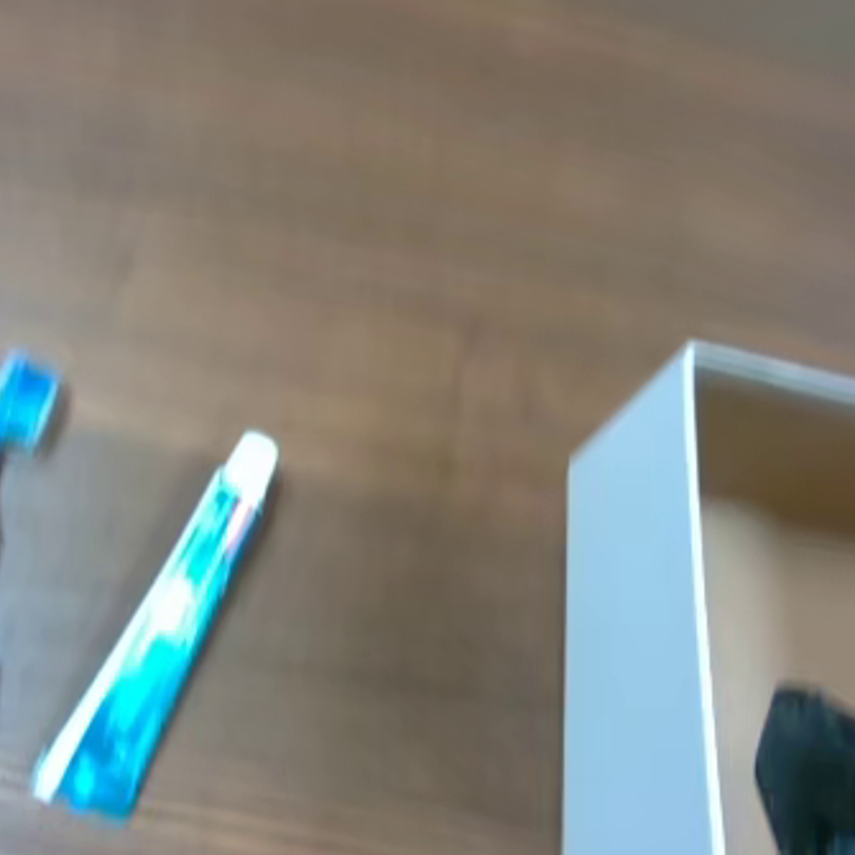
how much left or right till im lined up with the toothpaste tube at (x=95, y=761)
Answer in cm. 9.2 centimetres left
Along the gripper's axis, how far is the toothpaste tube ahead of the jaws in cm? Approx. 13.3 centimetres
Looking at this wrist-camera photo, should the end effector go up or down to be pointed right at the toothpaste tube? Down
